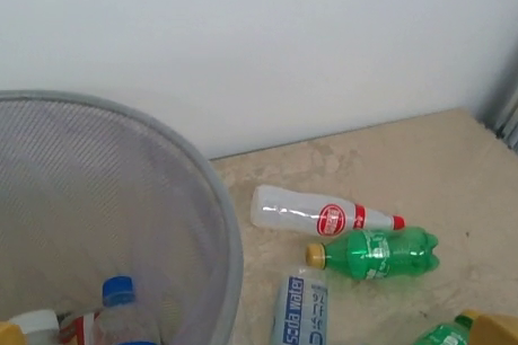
Prompt: From this photo, how wide is the green bottle @ (x=365, y=254)? Measure in millimeters.
Response: 56

Prompt: What's the overall length of the green bottle @ (x=365, y=254)? Measure in millimeters.
Response: 153

